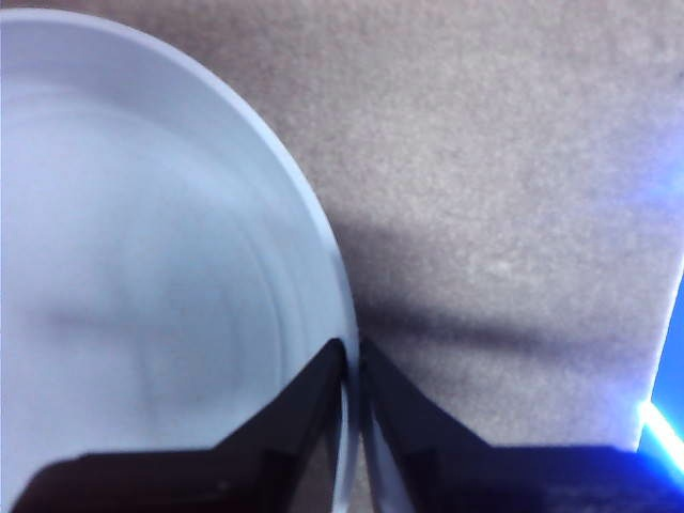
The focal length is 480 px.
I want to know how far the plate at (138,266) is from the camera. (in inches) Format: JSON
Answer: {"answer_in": 6.1}
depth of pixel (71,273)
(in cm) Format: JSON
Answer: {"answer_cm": 15.6}
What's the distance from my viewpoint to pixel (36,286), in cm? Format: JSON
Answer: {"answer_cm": 15.5}
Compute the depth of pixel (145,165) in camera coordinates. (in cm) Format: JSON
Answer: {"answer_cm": 15.1}
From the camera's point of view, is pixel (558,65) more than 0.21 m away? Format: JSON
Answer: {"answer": false}
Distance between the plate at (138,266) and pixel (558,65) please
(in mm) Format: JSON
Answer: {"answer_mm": 137}
